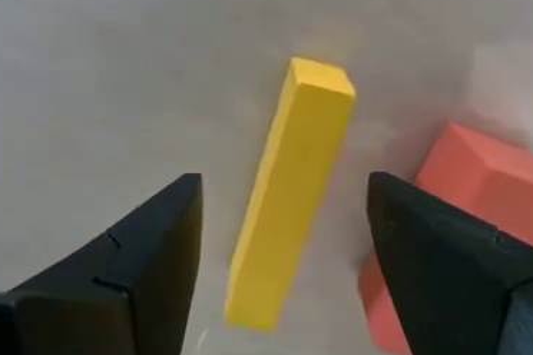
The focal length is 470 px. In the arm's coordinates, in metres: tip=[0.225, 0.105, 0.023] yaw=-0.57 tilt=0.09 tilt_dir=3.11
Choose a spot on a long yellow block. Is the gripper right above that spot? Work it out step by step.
Long yellow block: pixel (290, 191)
Going straight down, the gripper lands at: (297, 186)
Error right in the picture ~ -0.002 m
Error up in the picture ~ -0.001 m
Picture right, in the arm's axes = (cos(yaw), sin(yaw)) = (cos(-0.57), sin(-0.57)) = (0.842, -0.540)
Picture up, in the arm's axes = (-sin(yaw), cos(yaw)) = (0.540, 0.842)
Move = error right * picture right + error up * picture up = -0.002 * (0.842, -0.540) + (-0.001) * (0.540, 0.842) = (-0.002, 0.000) m
Target = tip + move = (0.225, 0.105) + (-0.002, 0.000) = (0.223, 0.105) m
Distance to move = sqrt((-0.002)**2 + 0.000**2) = 0.002 m
Lined up (within 0.02 m)? 0.002 < 0.02, so yes
